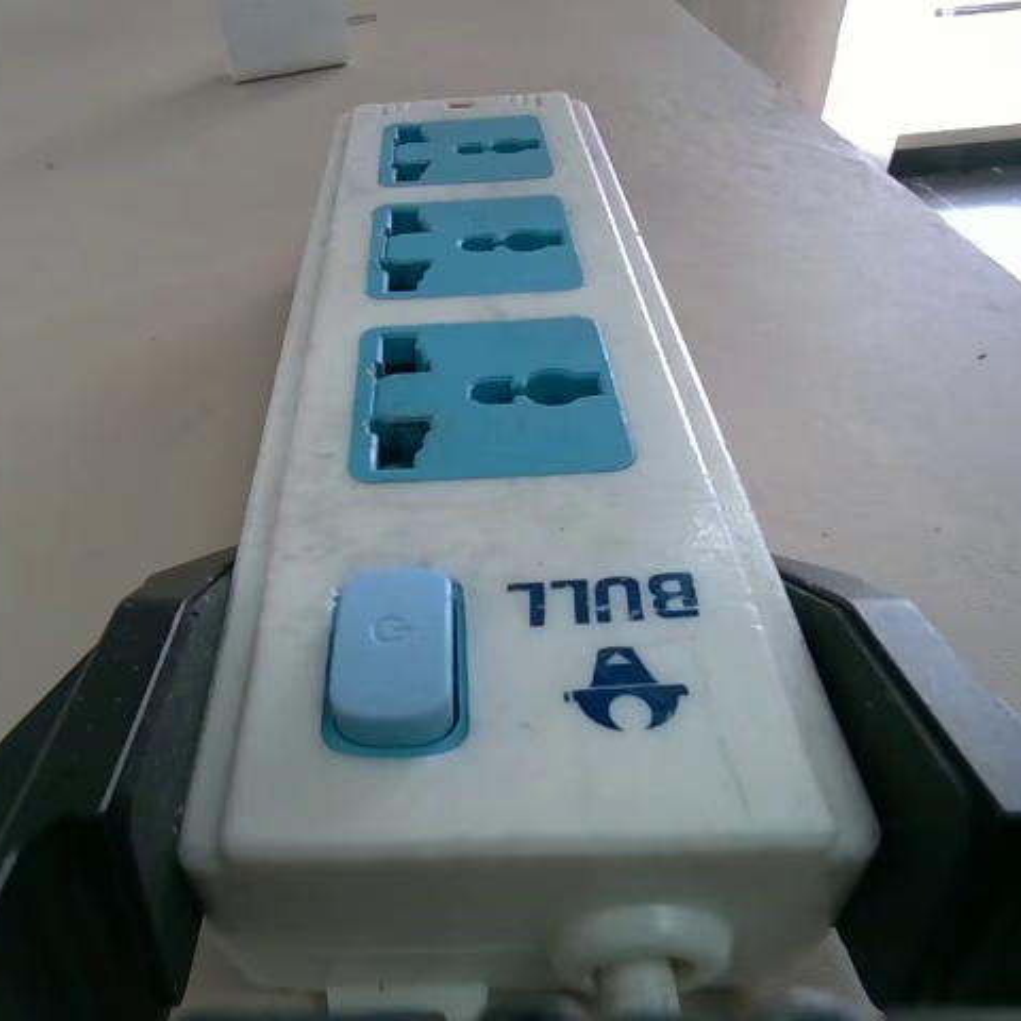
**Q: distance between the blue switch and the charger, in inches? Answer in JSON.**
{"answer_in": 11.7}

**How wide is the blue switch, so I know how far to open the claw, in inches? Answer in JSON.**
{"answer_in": 0.5}

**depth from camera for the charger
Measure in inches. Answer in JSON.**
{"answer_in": 11.9}

